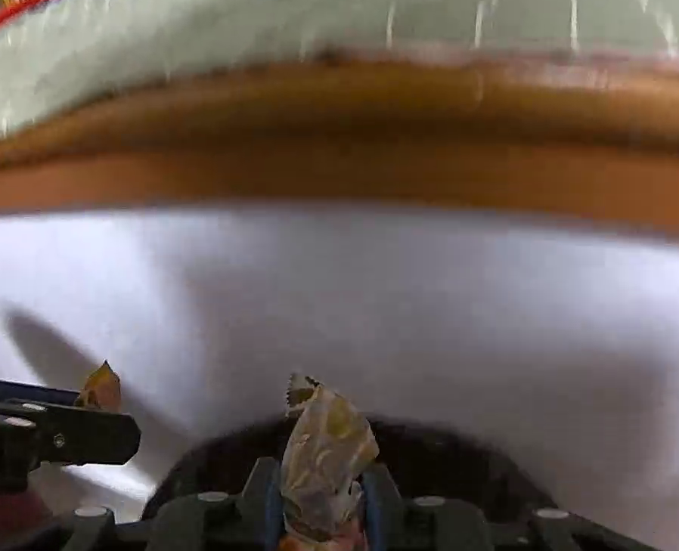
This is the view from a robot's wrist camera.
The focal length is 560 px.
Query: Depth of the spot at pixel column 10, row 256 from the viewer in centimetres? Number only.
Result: 40.9
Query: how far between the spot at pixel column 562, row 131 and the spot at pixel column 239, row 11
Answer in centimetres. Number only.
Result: 16.5
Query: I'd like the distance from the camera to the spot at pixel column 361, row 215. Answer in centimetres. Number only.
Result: 26.6
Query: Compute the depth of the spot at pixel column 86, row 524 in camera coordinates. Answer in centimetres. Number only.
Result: 7.5
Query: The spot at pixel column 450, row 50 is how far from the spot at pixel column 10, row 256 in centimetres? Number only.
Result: 39.5
